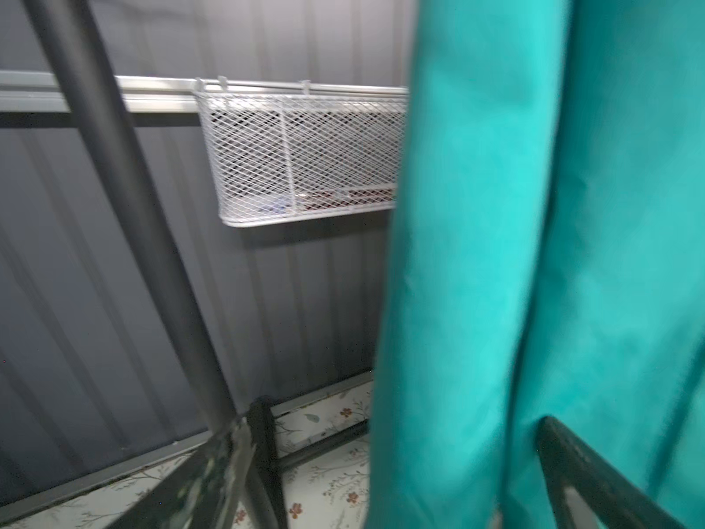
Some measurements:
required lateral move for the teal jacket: right
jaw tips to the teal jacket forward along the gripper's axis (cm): 0.5
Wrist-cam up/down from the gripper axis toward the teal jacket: up
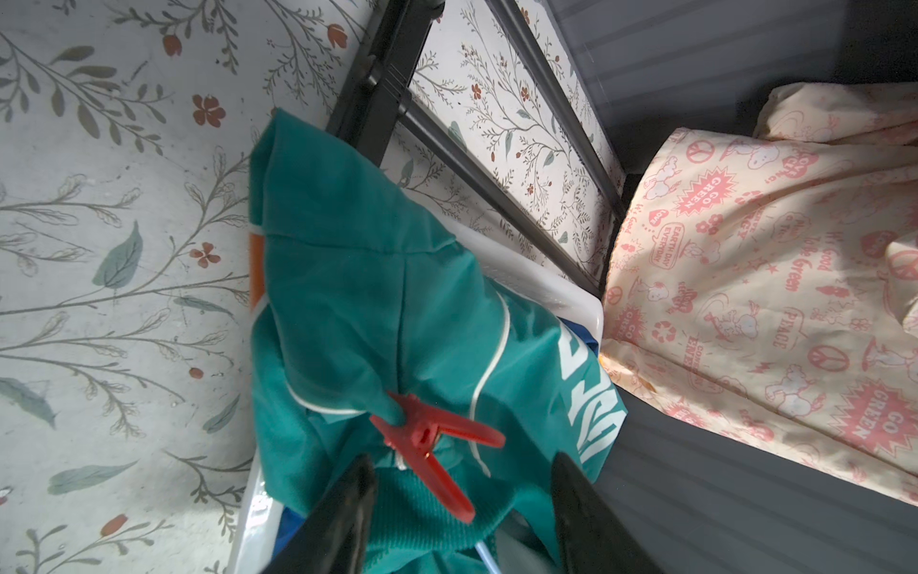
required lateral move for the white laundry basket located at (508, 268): right
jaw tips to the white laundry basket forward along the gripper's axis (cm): 16.2
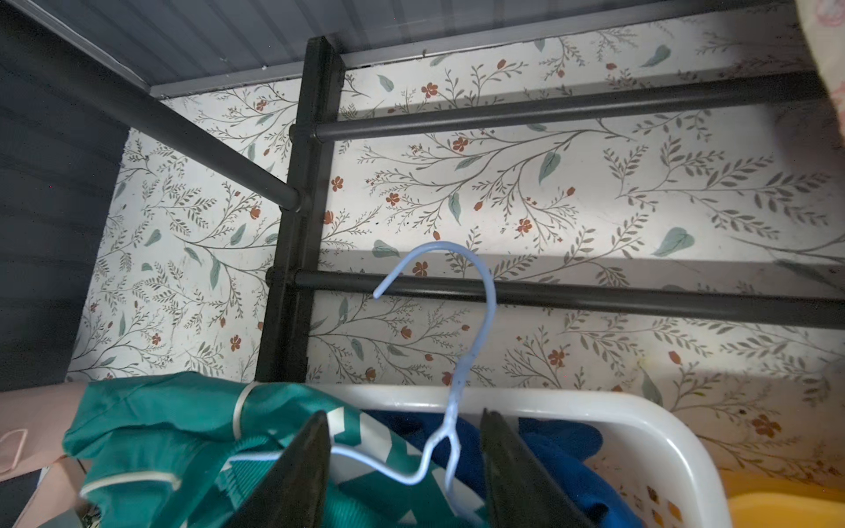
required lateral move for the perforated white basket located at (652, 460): right
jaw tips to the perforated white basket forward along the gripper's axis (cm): 3.3
